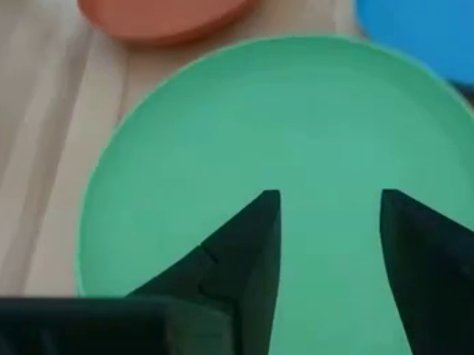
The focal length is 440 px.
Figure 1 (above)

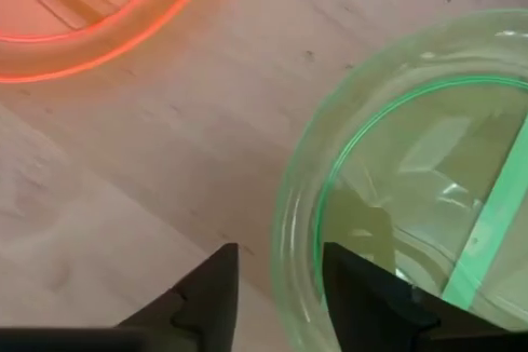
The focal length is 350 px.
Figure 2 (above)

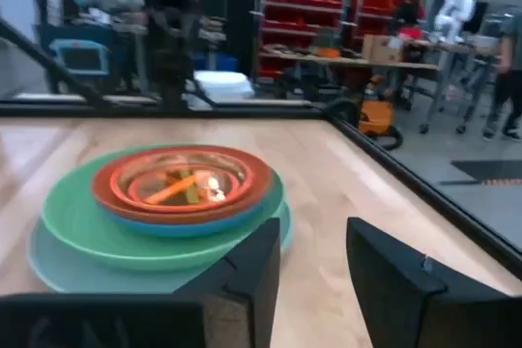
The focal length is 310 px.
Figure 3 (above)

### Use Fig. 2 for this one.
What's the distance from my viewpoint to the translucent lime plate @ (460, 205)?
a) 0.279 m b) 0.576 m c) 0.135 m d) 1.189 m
c)

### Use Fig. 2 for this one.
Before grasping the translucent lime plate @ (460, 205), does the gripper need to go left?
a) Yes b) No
b)

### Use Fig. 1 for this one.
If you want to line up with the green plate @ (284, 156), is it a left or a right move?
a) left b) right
a)

